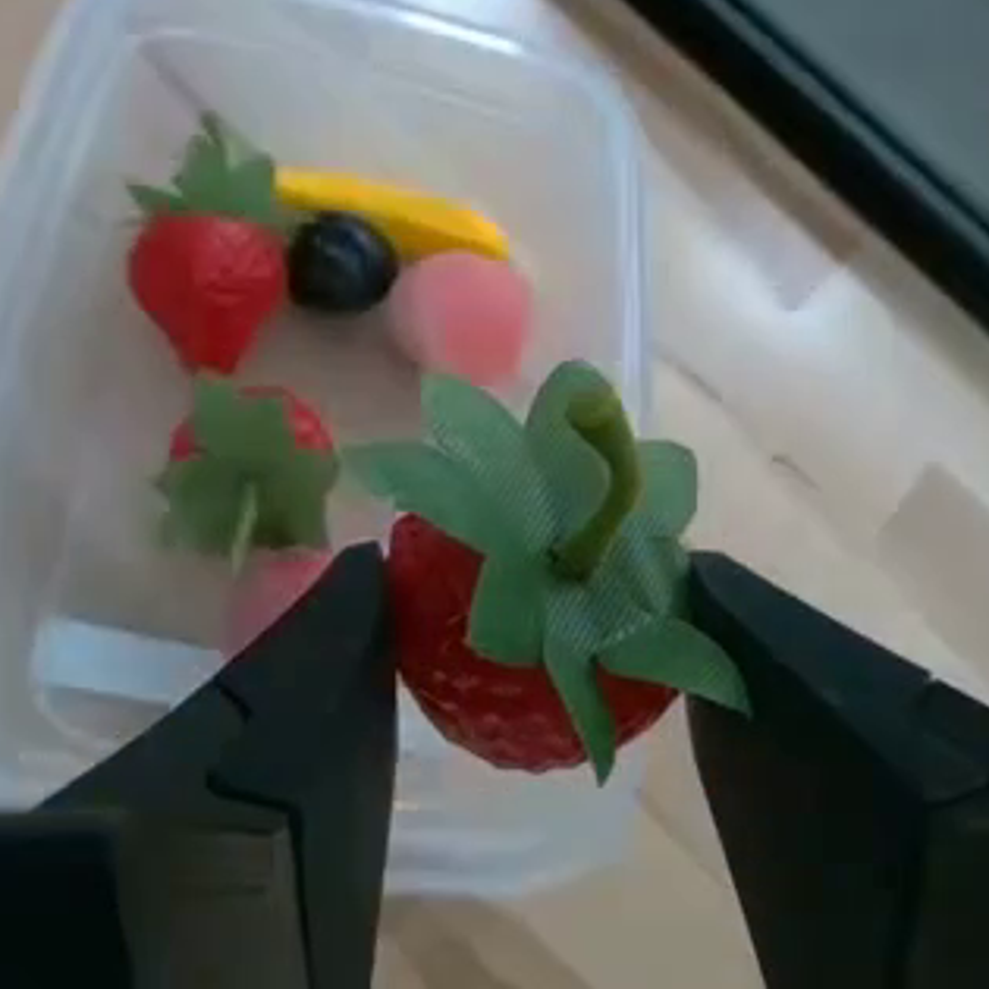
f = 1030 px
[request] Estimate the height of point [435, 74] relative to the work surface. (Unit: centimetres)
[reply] 4.1 cm
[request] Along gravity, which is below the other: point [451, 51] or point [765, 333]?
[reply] point [765, 333]
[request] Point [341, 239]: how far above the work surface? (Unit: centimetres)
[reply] 2.3 cm
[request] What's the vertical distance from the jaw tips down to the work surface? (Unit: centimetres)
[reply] 11.0 cm
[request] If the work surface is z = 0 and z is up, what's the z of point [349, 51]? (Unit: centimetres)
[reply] 4.1 cm
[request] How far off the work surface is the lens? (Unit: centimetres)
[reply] 20.9 cm
